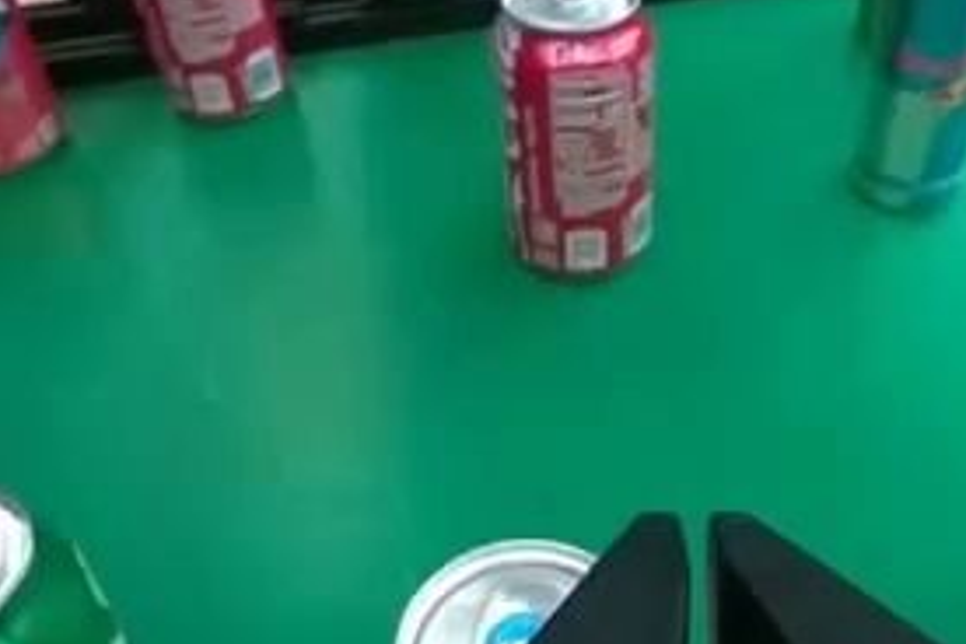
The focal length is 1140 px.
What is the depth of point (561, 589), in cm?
24.4
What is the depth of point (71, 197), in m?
0.562
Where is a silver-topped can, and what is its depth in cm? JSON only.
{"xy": [477, 614], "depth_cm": 24.0}
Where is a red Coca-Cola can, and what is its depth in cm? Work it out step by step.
Position in the image: (568, 36)
Opposite edges: (505, 118), (652, 118)
Span in pixels = 652 − 505 = 147 px
Physical span ≈ 5.9 cm
Depth = focal length × physical span / span in pixels = 1140 × 5.9 / 147 = 45.8 cm
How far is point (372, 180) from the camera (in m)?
0.567
